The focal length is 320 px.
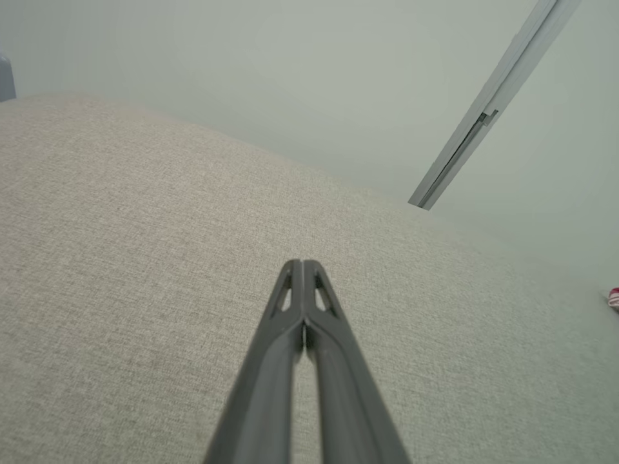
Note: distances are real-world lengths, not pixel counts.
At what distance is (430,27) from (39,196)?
65.6 centimetres

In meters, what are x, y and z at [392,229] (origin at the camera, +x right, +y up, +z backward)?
(0.094, 0.003, -0.362)

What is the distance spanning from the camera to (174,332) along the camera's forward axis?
17.8 cm

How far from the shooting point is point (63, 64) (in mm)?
674

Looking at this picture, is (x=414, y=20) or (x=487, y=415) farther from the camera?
(x=414, y=20)

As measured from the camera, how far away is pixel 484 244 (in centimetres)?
43.7

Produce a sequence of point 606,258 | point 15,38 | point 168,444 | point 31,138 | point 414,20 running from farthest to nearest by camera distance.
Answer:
1. point 606,258
2. point 15,38
3. point 414,20
4. point 31,138
5. point 168,444

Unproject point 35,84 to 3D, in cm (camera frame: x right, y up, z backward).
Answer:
(-61.9, 33.3, -70.2)

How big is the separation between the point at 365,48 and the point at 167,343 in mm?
636

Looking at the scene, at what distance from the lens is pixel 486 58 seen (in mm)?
609

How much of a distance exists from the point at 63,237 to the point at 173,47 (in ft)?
1.929

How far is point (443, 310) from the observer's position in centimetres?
27.3

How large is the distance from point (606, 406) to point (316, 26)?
685mm

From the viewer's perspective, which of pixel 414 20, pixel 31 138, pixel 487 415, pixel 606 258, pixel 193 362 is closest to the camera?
pixel 193 362

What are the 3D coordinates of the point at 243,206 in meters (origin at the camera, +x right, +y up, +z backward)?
(-0.061, 0.023, -0.293)

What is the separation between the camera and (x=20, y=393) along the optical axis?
0.135m

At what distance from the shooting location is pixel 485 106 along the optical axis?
0.657 meters

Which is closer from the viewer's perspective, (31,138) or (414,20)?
(31,138)

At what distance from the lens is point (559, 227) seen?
79.7 cm

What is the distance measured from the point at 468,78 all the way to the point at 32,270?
0.732 meters

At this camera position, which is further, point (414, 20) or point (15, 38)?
point (15, 38)

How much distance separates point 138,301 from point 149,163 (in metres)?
0.166

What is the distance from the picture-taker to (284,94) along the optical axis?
2.219 feet
